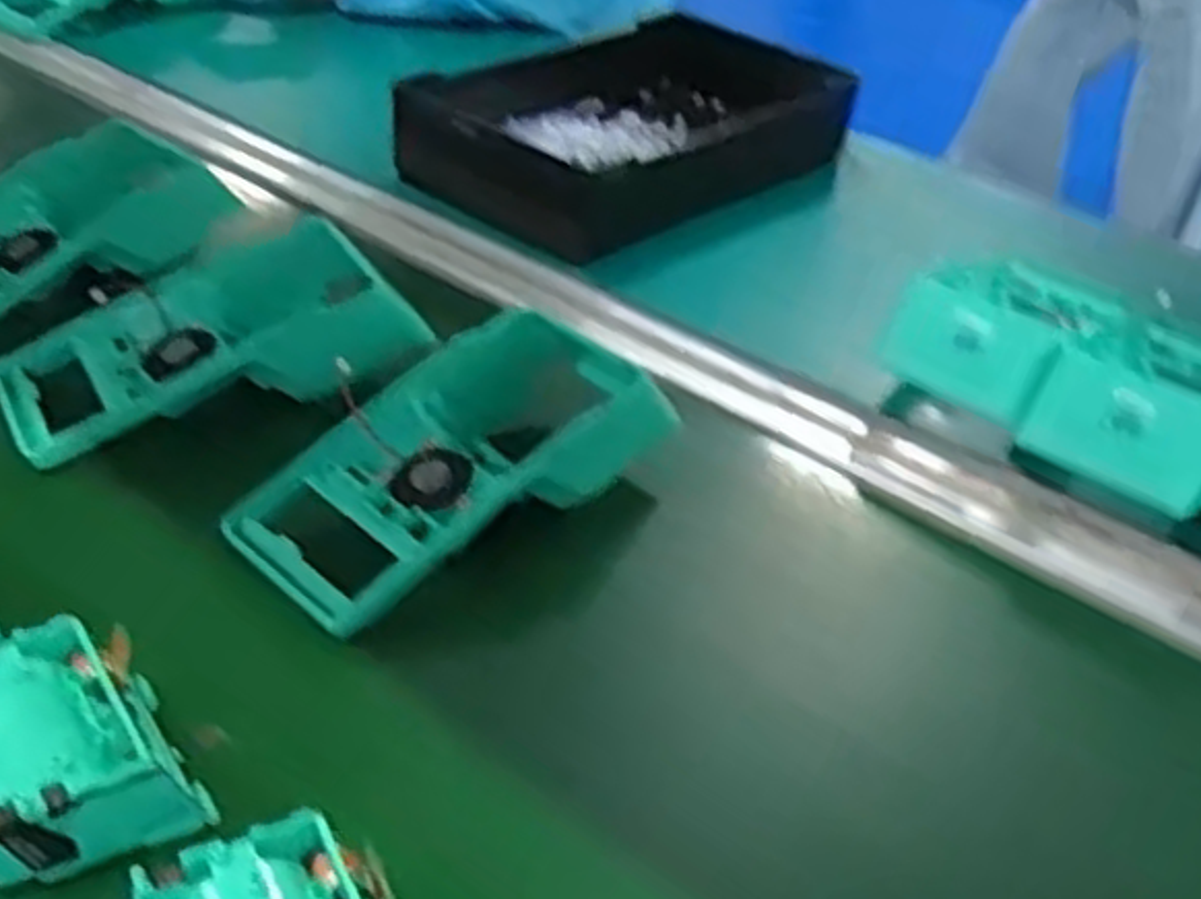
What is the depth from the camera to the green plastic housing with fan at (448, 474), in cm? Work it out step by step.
Opposite edges: (286, 598), (616, 355)
Actual span parallel to the image plane ≈ 17.0 cm
Apparent span = √((616 − 286)² + (598 − 355)²) = 410 px
Focal length ≈ 1330 px
Depth = focal length × actual span / apparent span = 1330 × 17.0 / 410 = 55.1 cm
